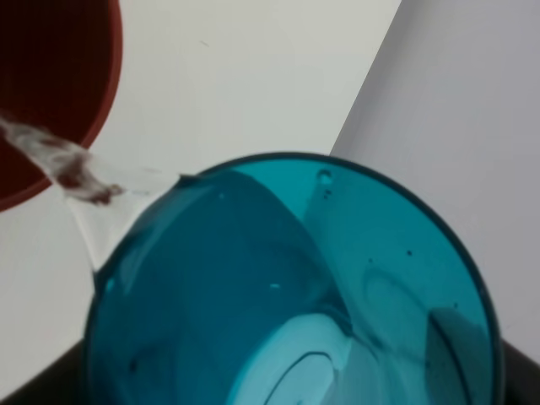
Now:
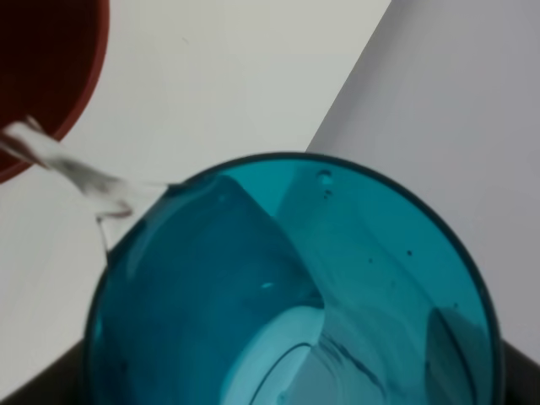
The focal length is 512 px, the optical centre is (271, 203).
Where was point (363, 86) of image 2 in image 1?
[389, 70]
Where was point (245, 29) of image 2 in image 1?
[263, 25]
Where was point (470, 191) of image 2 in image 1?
[511, 168]
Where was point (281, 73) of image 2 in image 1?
[303, 66]
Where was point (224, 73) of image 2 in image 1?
[245, 72]
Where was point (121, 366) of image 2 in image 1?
on the gripper
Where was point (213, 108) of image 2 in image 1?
[238, 107]
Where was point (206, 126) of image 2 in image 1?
[232, 127]
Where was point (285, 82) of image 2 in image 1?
[309, 74]
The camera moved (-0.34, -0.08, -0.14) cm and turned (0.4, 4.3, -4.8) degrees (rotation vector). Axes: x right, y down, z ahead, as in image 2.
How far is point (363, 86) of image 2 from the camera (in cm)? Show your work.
Same point in image 1: (389, 70)
Lens distortion: small
Without the rotation = (389, 70) rotated by (-0.4, -4.3, 4.8) degrees = (359, 84)
Shift in x = 359 - 363 = -4 px, too small to triangulate
Depth ≈ 45.5 cm
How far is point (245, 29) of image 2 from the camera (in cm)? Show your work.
Same point in image 1: (263, 25)
Lens distortion: small
Without the rotation = (263, 25) rotated by (-0.4, -4.3, 4.8) degrees = (239, 27)
Shift in x = 239 - 245 = -6 px, too small to triangulate
Depth ≈ 30.6 cm
